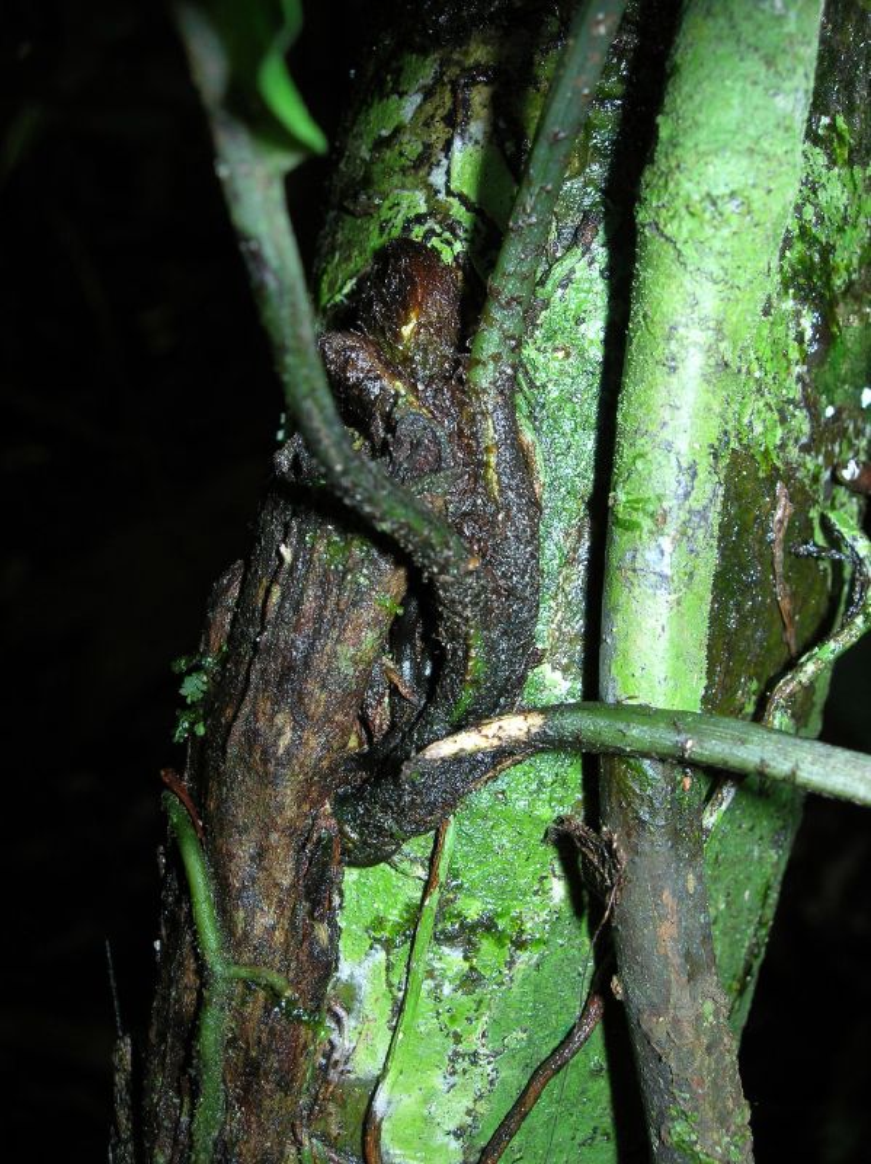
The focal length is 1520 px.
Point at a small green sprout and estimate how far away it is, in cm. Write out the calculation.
Pixel: (194, 691)
Edge pixels: (182, 742), (202, 655)
Apparent span = sqrt((202 - 182)^2 + (742 - 655)^2) = 89 px
Physical span: about 2.2 cm
Depth = focal length * physical span / apparent span = 1520 * 2.2 / 89 = 37.6 cm
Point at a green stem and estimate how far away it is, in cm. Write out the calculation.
Pixel: (197, 885)
Edge pixels: (170, 792), (220, 975)
Apparent span = sqrt((220 - 170)^2 + (975 - 792)^2) = 190 px
Physical span: about 4.4 cm
Depth = focal length * physical span / apparent span = 1520 * 4.4 / 190 = 35.2 cm
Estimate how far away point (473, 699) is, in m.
0.34
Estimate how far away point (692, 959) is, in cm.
34.0
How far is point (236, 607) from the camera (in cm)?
36.1
